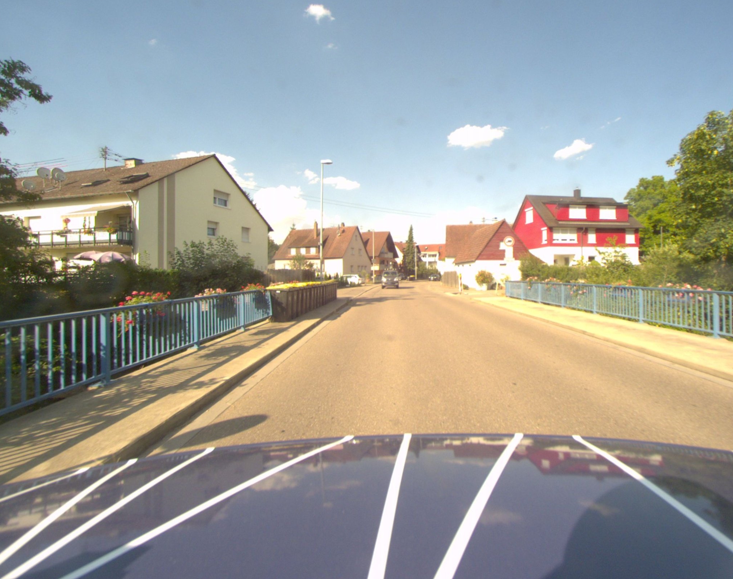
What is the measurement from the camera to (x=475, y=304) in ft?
54.7

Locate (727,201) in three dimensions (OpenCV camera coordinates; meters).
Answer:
(13.10, -3.17, 10.12)

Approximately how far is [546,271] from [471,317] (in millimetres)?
7774

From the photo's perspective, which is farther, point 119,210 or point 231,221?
point 231,221

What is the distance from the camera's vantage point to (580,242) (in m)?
31.6

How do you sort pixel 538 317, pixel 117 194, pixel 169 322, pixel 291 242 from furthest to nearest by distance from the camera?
pixel 291 242
pixel 117 194
pixel 538 317
pixel 169 322

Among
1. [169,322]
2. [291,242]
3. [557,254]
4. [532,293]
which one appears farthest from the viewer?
[291,242]

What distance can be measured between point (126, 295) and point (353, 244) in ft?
133

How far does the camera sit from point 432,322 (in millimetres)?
10577

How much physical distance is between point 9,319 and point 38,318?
1.05 metres

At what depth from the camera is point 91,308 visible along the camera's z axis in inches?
561

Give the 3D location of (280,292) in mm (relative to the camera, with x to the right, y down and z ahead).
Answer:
(-2456, 72, 10197)

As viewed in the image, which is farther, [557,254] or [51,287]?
[557,254]

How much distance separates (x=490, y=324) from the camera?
10.1 metres

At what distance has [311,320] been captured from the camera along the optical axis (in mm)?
11485

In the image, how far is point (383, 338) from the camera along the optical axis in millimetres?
8373

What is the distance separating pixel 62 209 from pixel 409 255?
60926mm

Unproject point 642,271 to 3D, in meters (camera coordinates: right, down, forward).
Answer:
(15.96, -1.00, 16.98)

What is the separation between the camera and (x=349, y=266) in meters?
53.2

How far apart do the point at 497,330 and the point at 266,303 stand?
6.94 metres

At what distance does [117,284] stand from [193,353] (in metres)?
10.2

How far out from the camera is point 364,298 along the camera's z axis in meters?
21.8
